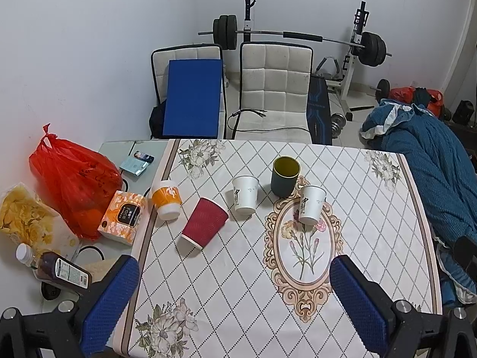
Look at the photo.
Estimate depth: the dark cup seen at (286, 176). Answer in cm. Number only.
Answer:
60.4
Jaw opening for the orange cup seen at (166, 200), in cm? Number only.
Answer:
7.1
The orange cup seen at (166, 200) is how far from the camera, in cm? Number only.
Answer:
56.3
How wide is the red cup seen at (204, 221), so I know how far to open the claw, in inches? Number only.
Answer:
2.9
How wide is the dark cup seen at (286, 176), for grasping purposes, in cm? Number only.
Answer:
6.3
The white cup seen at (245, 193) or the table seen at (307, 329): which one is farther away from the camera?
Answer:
white cup
